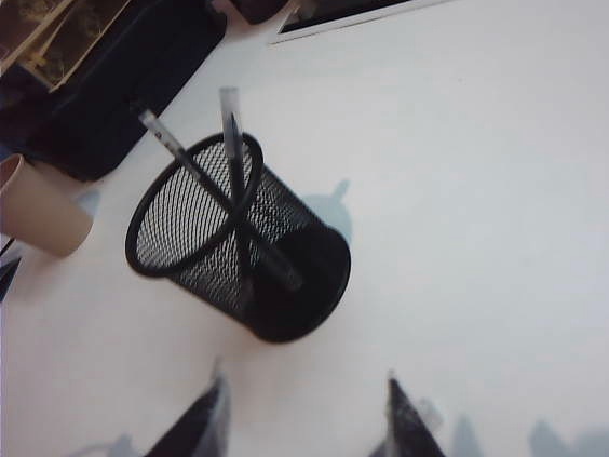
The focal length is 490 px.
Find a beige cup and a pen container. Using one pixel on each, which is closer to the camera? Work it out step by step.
Beige cup: at (39, 216), depth ≈ 47.6 cm
Pen container: at (184, 238), depth ≈ 29.6 cm
Compare the depths: 29.6 < 47.6
Answer: pen container
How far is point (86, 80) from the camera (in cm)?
54.2
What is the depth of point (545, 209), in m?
0.260
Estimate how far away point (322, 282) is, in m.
0.295
